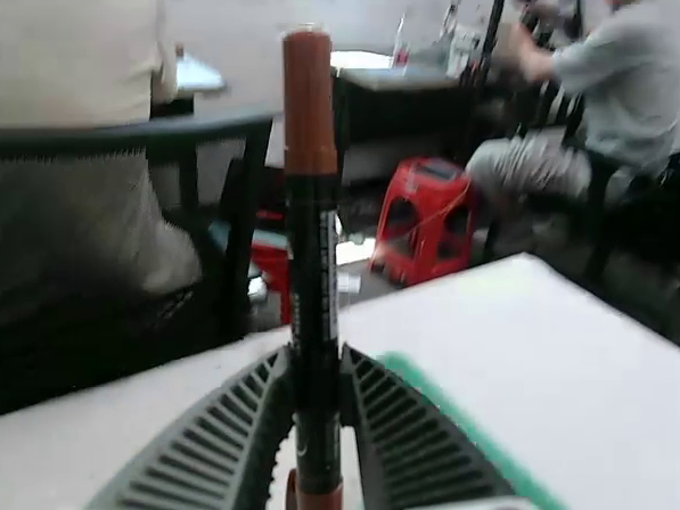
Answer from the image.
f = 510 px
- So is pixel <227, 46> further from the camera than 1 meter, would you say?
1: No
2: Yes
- 2
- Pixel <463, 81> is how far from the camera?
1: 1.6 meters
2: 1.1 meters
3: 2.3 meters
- 3
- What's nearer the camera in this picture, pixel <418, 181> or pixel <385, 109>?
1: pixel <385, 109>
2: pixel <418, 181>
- 2
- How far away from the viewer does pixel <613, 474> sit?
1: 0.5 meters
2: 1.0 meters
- 1
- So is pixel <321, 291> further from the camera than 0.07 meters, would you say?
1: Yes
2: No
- 1
